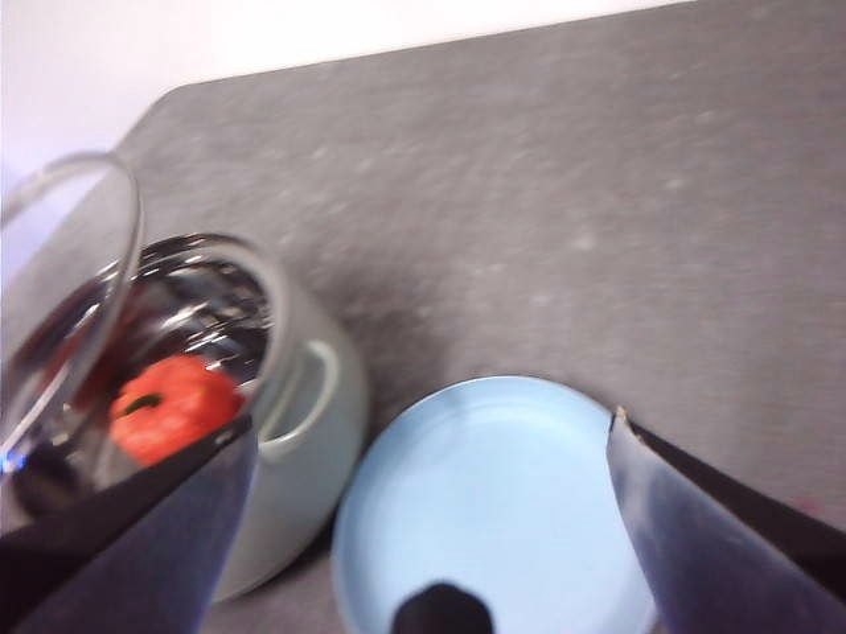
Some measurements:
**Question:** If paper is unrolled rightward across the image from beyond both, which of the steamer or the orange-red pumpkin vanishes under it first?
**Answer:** The orange-red pumpkin.

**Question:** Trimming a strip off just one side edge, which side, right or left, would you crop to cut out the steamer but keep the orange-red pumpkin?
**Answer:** Right.

